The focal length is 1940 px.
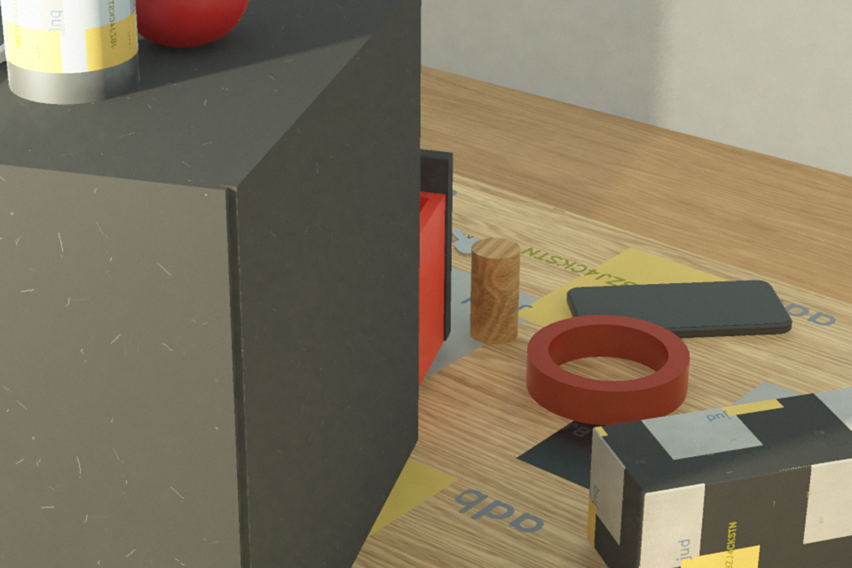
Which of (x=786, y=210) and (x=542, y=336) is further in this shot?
(x=786, y=210)

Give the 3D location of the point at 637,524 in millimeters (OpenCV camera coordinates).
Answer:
(109, 125, 1005)

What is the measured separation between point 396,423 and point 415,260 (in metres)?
0.094

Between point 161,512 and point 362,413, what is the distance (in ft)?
0.622

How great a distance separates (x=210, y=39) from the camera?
93.8 cm

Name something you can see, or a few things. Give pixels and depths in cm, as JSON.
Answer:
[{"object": "phone", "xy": [690, 307], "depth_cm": 132.1}]

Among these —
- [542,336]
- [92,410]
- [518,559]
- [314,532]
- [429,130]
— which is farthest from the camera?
[429,130]

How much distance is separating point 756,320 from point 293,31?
464 mm

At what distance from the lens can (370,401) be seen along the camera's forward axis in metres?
1.052

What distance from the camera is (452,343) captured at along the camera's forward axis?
4.228 feet

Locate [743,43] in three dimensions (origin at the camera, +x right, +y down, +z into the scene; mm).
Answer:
(659, -498, 4034)

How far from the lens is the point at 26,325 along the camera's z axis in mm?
847

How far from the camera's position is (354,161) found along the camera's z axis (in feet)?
3.161

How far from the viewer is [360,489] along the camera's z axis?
41.50 inches

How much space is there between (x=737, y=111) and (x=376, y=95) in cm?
319.6

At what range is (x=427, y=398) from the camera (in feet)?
4.012

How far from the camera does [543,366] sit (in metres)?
1.211

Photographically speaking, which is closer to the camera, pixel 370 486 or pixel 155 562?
pixel 155 562
